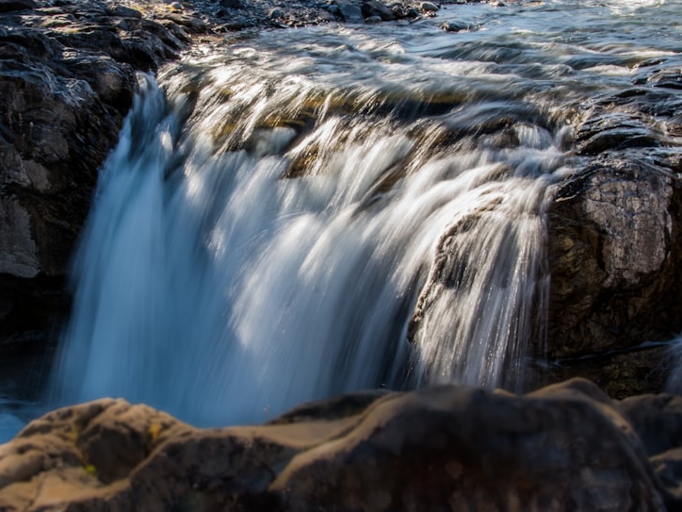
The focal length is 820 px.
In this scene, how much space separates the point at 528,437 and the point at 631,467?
31 centimetres

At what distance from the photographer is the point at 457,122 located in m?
6.77

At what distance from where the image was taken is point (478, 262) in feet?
15.8

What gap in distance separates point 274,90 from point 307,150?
1424 mm

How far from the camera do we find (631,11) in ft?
39.7

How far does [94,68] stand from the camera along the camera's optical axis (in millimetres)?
8121

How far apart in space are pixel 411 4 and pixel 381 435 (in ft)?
40.5

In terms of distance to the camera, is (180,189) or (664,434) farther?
(180,189)

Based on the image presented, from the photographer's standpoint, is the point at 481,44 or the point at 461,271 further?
the point at 481,44

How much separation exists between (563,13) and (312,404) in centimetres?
1094

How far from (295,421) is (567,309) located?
7.51ft

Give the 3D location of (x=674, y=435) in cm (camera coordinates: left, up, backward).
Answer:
(-114, -61, -285)

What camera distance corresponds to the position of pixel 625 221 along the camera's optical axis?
4.59 m

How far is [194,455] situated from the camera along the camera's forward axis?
2.49 meters

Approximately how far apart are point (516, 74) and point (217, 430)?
6505mm

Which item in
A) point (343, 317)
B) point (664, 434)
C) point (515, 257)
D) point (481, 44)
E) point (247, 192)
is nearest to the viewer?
point (664, 434)

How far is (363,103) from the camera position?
757 centimetres

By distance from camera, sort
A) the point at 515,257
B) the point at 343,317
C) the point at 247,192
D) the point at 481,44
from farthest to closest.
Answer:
the point at 481,44
the point at 247,192
the point at 343,317
the point at 515,257

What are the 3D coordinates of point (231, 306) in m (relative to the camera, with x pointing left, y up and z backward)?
(0.83, -0.39, -6.20)

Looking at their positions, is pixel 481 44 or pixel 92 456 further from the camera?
pixel 481 44

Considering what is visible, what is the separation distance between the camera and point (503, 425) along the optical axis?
7.95 feet

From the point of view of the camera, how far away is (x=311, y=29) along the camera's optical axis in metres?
11.9

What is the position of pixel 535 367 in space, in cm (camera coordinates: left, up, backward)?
(-108, -62, -461)
